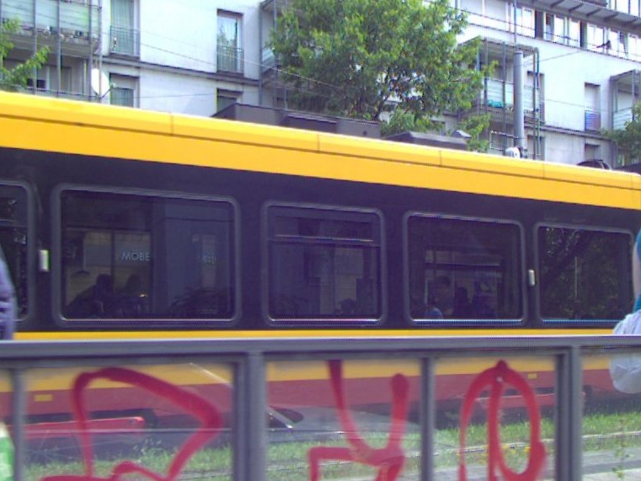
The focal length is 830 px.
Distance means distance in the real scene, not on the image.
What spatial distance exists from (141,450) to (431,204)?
4.38 metres

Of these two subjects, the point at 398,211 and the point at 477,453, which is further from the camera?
the point at 398,211

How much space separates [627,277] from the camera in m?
3.73

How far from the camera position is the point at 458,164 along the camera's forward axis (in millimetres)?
10155

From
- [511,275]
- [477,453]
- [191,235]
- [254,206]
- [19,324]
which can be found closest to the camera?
[19,324]

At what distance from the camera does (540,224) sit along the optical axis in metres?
10.8

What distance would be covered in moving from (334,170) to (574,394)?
259 inches

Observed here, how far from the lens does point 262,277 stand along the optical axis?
8.62m

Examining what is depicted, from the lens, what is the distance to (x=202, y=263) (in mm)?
10760

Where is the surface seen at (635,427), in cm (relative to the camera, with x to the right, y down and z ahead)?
(146, 83, 378)

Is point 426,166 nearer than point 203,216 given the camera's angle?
Yes

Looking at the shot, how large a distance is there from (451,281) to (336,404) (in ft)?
26.1

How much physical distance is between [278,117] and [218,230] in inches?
65.7

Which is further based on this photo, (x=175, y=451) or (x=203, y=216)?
(x=203, y=216)

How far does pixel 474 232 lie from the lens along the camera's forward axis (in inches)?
521

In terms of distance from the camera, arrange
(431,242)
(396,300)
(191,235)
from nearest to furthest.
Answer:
1. (396,300)
2. (191,235)
3. (431,242)

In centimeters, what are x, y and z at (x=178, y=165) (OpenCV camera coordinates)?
(-139, -70, 823)

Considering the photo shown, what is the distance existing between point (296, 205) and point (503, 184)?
2.97m

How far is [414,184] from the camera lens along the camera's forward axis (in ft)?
32.1

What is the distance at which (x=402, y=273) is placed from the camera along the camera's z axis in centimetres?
948

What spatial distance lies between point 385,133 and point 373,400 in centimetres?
797

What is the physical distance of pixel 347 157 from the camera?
9.33 metres

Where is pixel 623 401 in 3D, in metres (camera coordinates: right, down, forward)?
(1.37, 0.70, 3.69)
